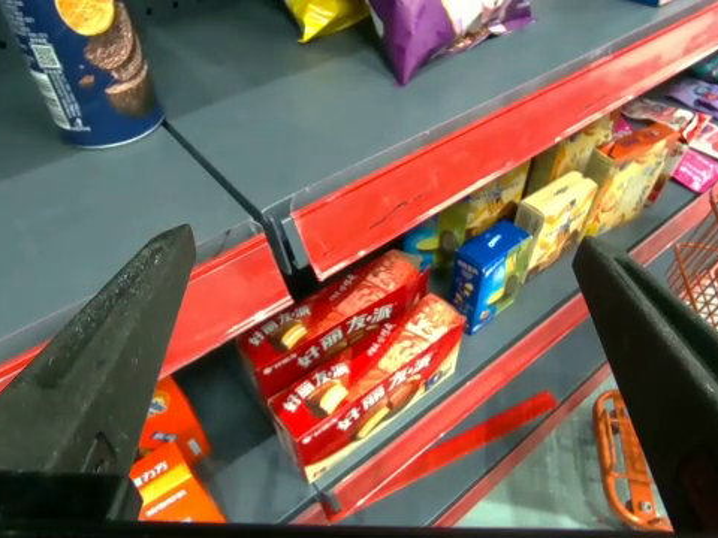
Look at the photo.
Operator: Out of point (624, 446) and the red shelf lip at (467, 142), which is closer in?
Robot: the red shelf lip at (467, 142)
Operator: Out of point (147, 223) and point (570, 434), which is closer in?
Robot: point (147, 223)
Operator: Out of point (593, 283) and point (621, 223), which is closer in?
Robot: point (593, 283)
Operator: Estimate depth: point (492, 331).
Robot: roughly 69.3 cm
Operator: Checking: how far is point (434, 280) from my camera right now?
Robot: roughly 74.2 cm
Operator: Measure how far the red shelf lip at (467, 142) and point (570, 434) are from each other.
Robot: roughly 96.0 cm
